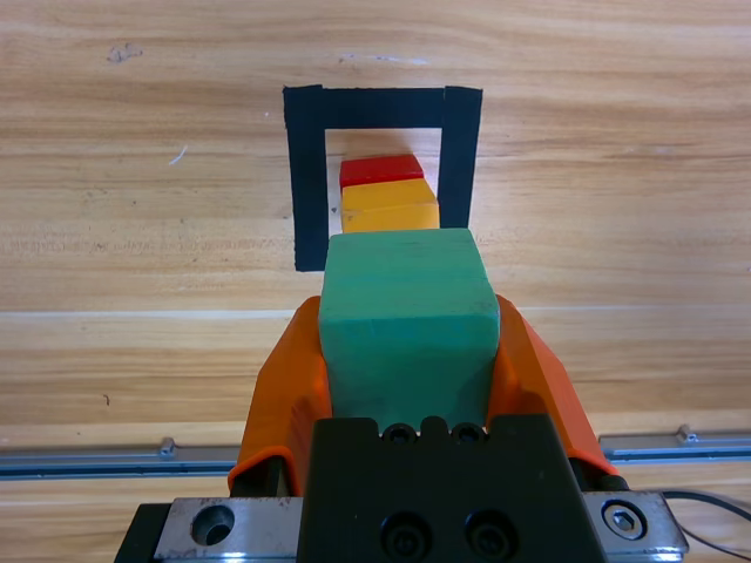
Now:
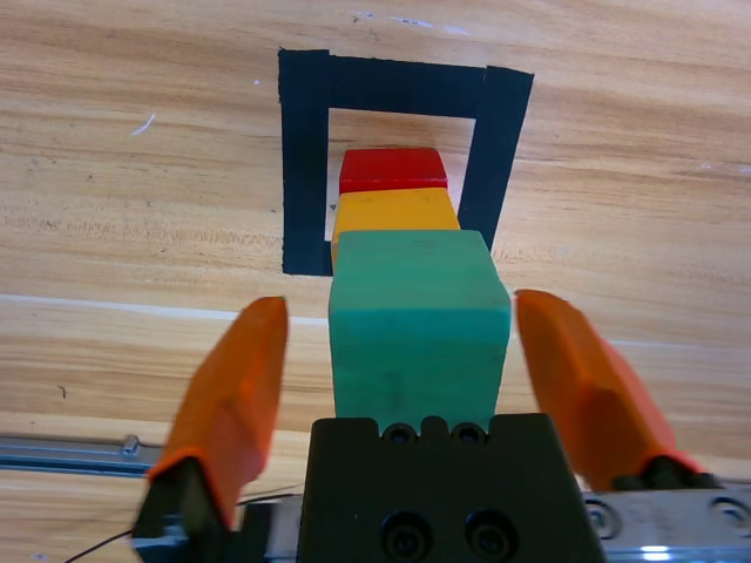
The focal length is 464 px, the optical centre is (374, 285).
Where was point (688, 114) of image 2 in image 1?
[607, 110]
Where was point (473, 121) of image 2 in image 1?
[440, 130]
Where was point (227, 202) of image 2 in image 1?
[246, 213]
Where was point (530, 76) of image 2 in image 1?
[480, 91]
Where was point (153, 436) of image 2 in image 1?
[187, 437]
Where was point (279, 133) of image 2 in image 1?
[287, 153]
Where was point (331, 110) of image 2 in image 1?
[327, 131]
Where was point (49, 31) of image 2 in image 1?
[105, 89]
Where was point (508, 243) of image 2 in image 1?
[480, 228]
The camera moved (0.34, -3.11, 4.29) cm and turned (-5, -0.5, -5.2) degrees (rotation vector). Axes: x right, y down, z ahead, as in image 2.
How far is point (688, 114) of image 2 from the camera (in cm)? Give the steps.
Match in image 1: (607, 110)
Lens distortion: small
Corrected for the turn = (607, 110) rotated by (5, 0.5, 5.2) degrees = (638, 85)
Shift in x = 638 − 688 = -50 px
Pixels from centre = 638 − 374 = 264 px
Depth = (focal length × move right − pixels from centre × move ahead) / shift = (464 × 0.34 − 264 × 4.29) / (-50) = (157.76 − 1132.56) / (-50) = -974.8 / (-50) = 19.5 cm
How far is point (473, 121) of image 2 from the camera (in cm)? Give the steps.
Match in image 1: (440, 130)
Lens distortion: small
Corrected for the turn = (440, 130) rotated by (5, 0.5, 5.2) degrees = (463, 90)
Shift in y = 90 − 121 = -31 px
Pixels from centre = 90 − 285 = -195 px
Depth = (focal length × move down − pixels from centre × move ahead) / shift = (464 × (-3.11) − (-195) × 4.29) / (-31) = (-1443.04 − (-836.55)) / (-31) = -606.49 / (-31) = 19.6 cm
